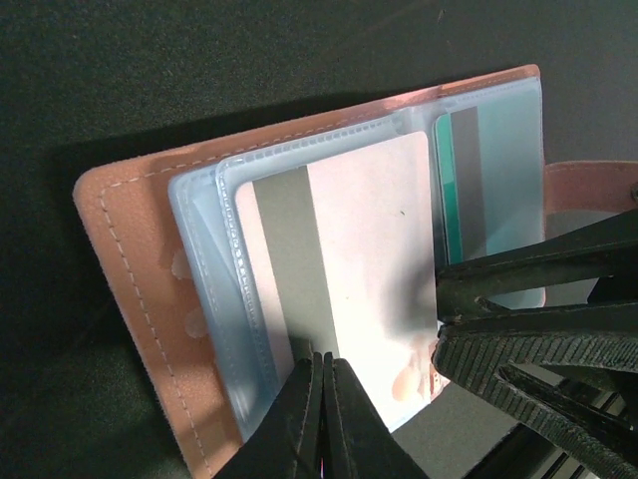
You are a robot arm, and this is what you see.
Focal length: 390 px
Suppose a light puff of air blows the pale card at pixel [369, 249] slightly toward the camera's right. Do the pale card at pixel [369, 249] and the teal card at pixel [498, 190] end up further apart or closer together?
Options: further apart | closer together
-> closer together
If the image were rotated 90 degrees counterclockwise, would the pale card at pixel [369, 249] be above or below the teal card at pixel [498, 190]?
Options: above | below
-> below
